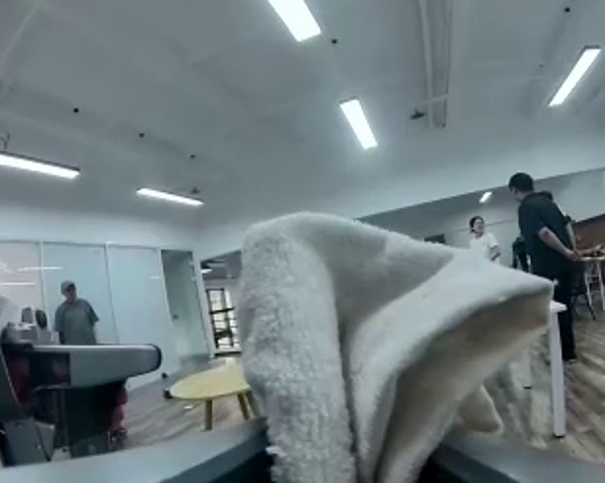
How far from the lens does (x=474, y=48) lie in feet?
9.291

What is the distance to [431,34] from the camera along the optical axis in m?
2.717

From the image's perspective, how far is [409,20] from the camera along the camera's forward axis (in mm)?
2589

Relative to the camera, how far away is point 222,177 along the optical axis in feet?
19.929

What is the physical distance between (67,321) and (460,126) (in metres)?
6.378

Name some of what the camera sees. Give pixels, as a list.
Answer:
- cloth (344, 354)

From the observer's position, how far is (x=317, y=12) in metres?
2.527

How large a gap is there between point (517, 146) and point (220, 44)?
4.502 meters

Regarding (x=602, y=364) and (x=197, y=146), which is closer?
(x=602, y=364)

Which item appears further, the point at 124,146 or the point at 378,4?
the point at 124,146

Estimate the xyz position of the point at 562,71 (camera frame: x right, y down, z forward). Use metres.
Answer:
(3.459, -2.461, 2.912)

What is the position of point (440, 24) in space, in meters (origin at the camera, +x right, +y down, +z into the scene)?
(1.361, -2.301, 2.546)

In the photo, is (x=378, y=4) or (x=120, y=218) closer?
(x=378, y=4)

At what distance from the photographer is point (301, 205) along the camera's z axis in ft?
18.077

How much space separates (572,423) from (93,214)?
609.1 centimetres

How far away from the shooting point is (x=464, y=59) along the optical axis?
3.047 meters

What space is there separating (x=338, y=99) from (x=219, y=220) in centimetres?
352.8

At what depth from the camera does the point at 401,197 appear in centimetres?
477.3
